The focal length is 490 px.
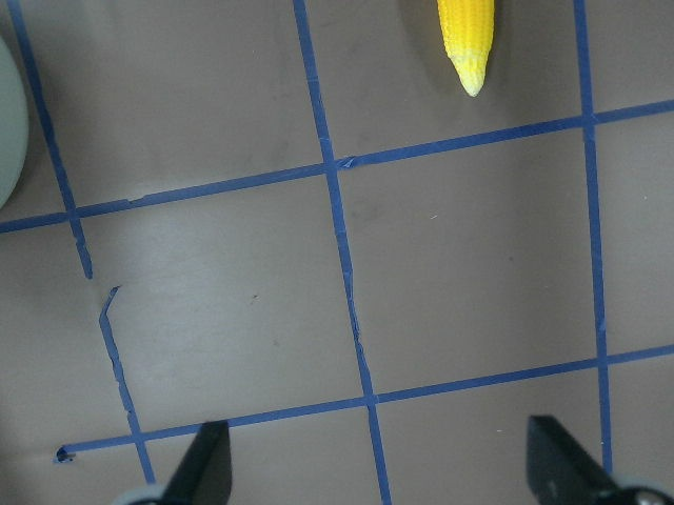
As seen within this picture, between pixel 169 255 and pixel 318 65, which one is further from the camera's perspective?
pixel 169 255

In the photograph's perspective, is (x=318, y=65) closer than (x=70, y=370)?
Yes

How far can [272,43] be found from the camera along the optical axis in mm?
419

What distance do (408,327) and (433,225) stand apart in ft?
0.339

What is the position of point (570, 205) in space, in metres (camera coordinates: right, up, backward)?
(0.215, 0.045, -0.453)

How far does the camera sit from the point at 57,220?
453 mm

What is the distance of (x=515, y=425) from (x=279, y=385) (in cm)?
24.6

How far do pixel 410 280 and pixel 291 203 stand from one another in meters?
0.134

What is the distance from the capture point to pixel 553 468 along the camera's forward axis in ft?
0.419

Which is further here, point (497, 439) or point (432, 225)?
point (497, 439)

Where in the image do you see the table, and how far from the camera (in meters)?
(210, 316), 0.475 meters

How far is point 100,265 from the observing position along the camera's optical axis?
464mm

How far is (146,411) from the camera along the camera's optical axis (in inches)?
19.60

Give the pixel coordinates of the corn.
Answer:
[466, 37]

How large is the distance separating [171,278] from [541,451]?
39.7cm

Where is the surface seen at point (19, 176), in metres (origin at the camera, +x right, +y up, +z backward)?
(-0.282, 0.069, -0.430)

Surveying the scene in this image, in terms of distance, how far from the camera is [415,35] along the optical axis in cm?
41.8

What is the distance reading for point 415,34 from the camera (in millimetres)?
418

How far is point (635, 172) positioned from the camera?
17.57 inches
